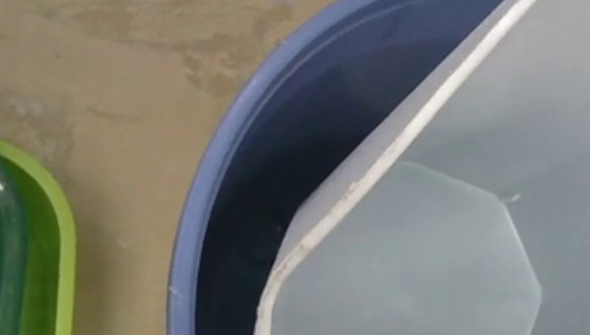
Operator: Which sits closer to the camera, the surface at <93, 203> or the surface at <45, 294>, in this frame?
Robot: surface at <45, 294>
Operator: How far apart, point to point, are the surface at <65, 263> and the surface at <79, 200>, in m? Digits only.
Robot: 0.096
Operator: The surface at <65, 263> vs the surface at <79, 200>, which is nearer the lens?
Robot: surface at <65, 263>
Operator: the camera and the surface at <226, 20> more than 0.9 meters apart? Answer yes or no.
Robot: No
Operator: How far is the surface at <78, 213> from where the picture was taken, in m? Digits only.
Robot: 0.481
